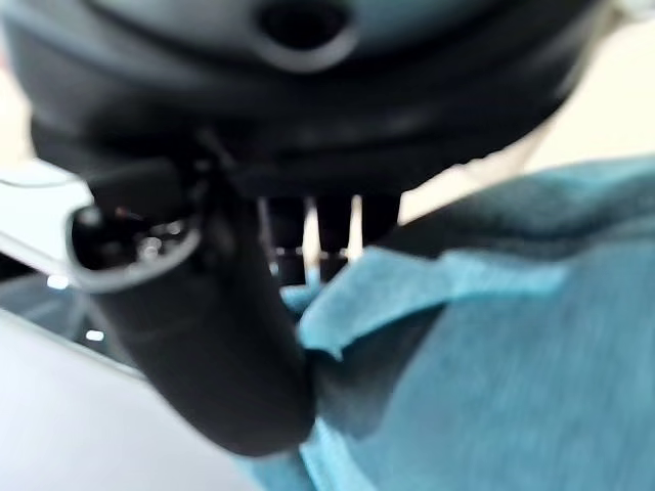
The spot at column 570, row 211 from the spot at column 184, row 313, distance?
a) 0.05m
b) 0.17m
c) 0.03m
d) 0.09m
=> d) 0.09m
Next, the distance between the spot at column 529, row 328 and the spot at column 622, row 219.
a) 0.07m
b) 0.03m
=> b) 0.03m
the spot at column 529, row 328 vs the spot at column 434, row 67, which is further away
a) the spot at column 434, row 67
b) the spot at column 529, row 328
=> b) the spot at column 529, row 328
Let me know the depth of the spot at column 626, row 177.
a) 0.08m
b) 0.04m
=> a) 0.08m
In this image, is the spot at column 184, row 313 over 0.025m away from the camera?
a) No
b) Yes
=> b) Yes
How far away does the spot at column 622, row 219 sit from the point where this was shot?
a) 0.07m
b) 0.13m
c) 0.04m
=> a) 0.07m
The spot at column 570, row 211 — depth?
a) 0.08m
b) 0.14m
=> a) 0.08m
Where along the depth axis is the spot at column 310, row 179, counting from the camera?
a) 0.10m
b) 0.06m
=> b) 0.06m
